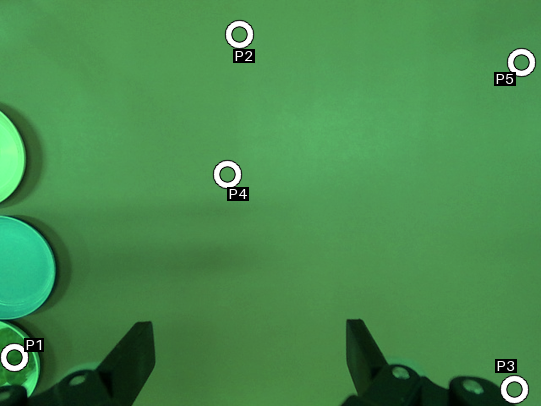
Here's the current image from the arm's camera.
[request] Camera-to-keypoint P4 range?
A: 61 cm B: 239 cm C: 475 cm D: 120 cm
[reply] A: 61 cm
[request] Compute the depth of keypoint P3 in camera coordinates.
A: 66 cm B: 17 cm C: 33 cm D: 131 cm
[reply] A: 66 cm
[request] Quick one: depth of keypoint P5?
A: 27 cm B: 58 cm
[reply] B: 58 cm
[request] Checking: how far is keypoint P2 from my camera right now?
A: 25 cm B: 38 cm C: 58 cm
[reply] C: 58 cm
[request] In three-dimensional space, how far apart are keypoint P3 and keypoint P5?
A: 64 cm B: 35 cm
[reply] A: 64 cm
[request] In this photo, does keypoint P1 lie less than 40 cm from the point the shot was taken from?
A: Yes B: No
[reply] B: No
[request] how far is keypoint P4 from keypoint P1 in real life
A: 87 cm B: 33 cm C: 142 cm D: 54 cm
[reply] D: 54 cm
